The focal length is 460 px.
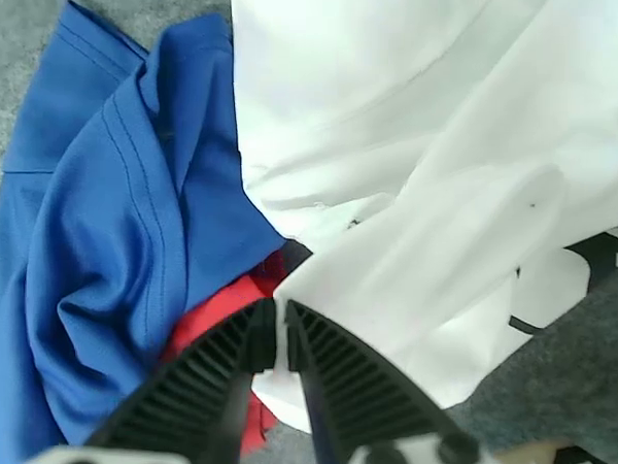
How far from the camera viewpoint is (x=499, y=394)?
222 millimetres

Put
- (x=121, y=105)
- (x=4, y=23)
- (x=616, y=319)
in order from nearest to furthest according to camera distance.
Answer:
(x=121, y=105)
(x=616, y=319)
(x=4, y=23)

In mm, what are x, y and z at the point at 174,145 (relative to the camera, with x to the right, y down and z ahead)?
(-57, -36, 196)

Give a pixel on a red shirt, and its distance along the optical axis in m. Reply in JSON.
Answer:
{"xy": [208, 312], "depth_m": 0.204}

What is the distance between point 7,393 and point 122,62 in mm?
158

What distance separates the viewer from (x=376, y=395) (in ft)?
0.303

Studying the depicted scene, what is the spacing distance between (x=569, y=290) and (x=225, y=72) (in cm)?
18.0

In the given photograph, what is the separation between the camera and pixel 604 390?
0.213 metres

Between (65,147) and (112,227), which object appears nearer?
(112,227)

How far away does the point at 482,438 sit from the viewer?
22.5cm

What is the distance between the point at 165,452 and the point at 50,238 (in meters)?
0.150

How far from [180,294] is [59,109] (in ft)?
0.379

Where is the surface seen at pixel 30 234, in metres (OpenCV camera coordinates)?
(-0.133, 0.001, 0.222)

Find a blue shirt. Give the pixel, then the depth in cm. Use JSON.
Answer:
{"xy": [110, 241], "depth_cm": 20.0}

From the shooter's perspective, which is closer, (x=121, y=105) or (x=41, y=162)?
(x=121, y=105)

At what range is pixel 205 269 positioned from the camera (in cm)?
20.0

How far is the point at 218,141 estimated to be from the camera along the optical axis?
0.210 m

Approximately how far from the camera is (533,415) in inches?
8.67

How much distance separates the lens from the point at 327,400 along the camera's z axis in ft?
0.305
